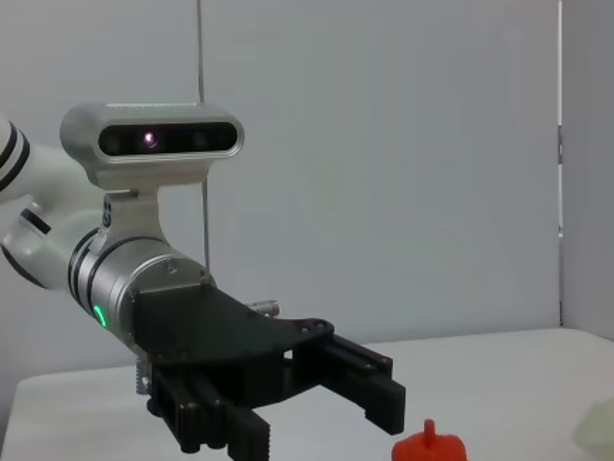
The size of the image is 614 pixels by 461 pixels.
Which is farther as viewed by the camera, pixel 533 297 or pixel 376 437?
pixel 533 297

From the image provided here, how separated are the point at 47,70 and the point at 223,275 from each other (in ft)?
0.871

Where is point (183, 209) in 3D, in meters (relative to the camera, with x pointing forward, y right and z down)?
(0.858, -0.124, -0.021)

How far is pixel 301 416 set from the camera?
0.700 metres

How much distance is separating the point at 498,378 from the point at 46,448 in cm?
39.7

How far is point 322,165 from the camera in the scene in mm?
890

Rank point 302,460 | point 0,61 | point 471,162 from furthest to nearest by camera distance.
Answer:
1. point 471,162
2. point 0,61
3. point 302,460

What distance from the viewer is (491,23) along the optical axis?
917mm

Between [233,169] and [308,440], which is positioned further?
[233,169]

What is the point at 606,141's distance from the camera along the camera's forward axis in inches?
35.25

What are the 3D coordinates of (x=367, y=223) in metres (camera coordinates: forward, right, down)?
(0.914, 0.065, -0.008)

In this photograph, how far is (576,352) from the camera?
87.7 centimetres

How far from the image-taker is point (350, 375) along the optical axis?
1.204ft

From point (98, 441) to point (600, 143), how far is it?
0.582m

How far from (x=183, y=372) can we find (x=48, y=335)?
0.534 meters

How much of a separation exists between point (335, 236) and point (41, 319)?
306 mm

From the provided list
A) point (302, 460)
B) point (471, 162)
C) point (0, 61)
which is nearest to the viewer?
point (302, 460)

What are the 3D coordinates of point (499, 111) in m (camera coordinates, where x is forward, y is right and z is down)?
(0.936, 0.210, -0.130)

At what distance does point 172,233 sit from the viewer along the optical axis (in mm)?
858

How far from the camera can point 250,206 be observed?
87.7 centimetres

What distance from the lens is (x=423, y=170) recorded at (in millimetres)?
922

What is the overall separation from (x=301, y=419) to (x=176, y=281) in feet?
0.982

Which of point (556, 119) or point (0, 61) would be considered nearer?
point (0, 61)
